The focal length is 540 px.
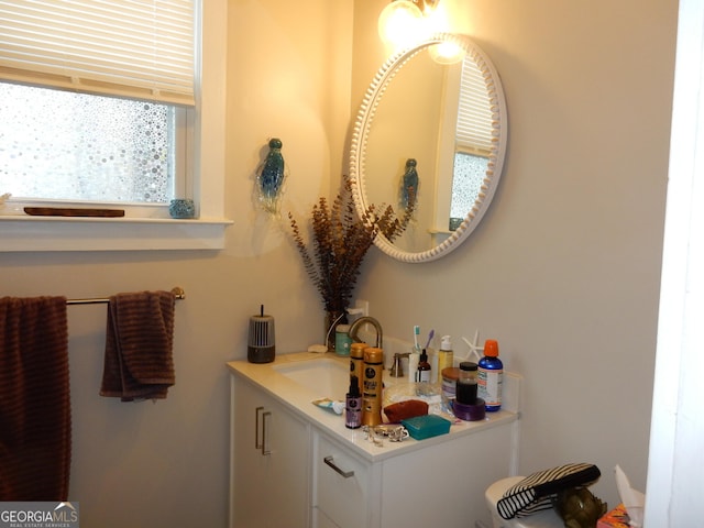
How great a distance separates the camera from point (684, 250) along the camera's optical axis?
1.15 ft

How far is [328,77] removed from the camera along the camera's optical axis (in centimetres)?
208

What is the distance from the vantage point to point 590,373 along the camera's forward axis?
131 centimetres

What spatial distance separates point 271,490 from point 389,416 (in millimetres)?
565

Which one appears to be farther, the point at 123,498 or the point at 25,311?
the point at 123,498

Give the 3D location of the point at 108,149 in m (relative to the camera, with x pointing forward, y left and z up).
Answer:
(1.73, 0.78, 0.37)

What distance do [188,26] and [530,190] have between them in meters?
1.23

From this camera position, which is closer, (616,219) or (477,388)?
(616,219)

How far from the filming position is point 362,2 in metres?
2.04

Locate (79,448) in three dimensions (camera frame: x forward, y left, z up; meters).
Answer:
(1.70, 0.86, -0.58)

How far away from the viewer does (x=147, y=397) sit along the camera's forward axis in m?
1.67

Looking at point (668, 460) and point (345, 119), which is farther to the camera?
point (345, 119)

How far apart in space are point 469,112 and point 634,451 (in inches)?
38.8

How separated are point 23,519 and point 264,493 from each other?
0.68 meters

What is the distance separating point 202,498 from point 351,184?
1268 mm

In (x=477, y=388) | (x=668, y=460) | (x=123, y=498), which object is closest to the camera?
(x=668, y=460)

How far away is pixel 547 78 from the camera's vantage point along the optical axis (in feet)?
4.56

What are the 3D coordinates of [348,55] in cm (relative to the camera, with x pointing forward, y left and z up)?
(210, 2, 81)

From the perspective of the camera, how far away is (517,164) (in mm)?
1467

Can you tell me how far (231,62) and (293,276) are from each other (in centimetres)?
80

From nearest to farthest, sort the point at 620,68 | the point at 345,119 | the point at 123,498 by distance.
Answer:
the point at 620,68 → the point at 123,498 → the point at 345,119

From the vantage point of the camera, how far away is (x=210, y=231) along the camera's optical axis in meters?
1.84

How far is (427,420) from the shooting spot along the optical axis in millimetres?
1325
